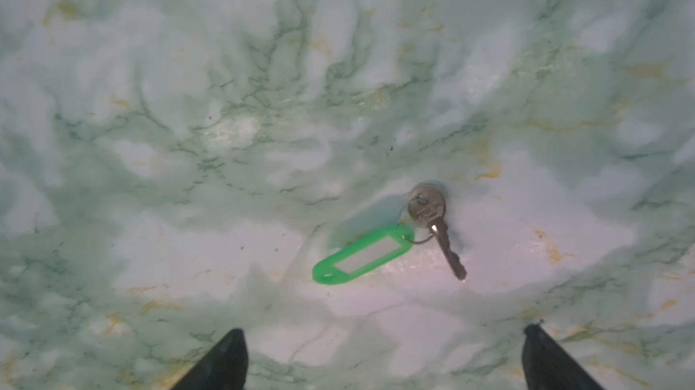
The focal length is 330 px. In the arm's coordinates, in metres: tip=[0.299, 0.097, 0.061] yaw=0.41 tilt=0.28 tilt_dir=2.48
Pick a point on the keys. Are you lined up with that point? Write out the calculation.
Keys: pixel (362, 255)
Going straight down, the gripper lands at: (393, 256)
Error right in the picture ≈ -0.015 m
Error up in the picture ≈ -0.001 m
Picture right, in the arm's axes = (cos(yaw), sin(yaw)) = (cos(0.41), sin(0.41)) = (0.917, 0.399)
Picture up, in the arm's axes = (-sin(yaw), cos(yaw)) = (-0.399, 0.917)
Move = error right × picture right + error up × picture up = -0.015 × (0.917, 0.399) + (-0.001) × (-0.399, 0.917) = (-0.013, -0.007) m
Goal = tip + move = (0.299, 0.097) + (-0.013, -0.007) = (0.286, 0.090) m
Distance to move = √((-0.013)² + (-0.007)²) = 0.015 m
Lined up (within 0.02 m)? 0.015 < 0.02, so yes
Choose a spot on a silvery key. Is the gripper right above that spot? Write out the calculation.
Silvery key: pixel (431, 212)
Going straight down, the gripper lands at: (393, 256)
Error right in the picture ≈ 0.015 m
Error up in the picture ≈ 0.021 m
Picture right, in the arm's axes = (cos(yaw), sin(yaw)) = (cos(0.41), sin(0.41)) = (0.917, 0.399)
Picture up, in the arm's axes = (-sin(yaw), cos(yaw)) = (-0.399, 0.917)
Move = error right × picture right + error up × picture up = 0.015 × (0.917, 0.399) + 0.021 × (-0.399, 0.917) = (0.005, 0.025) m
Goal = tip + move = (0.299, 0.097) + (0.005, 0.025) = (0.304, 0.122) m
Distance to move = √(0.005² + 0.025²) = 0.025 m
Lined up (within 0.02 m)? 0.025 ≥ 0.02, so no
